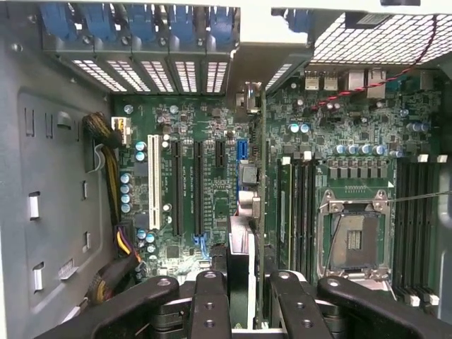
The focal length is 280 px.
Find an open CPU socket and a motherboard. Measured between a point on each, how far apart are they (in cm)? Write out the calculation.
Open CPU socket: at (353, 236), depth ≈ 28.2 cm
Motherboard: at (212, 127), depth ≈ 26.6 cm
Gap in the image plane ≈ 17.9 cm
Depth gap = 28.2 − 26.6 = 1.6 cm
Total distance = √(gap in the image plane² + depth gap²) = √(17.9² + 1.6²) = 18.0 cm
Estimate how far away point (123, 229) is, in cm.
24.1
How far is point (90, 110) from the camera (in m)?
0.215
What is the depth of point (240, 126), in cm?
26.7
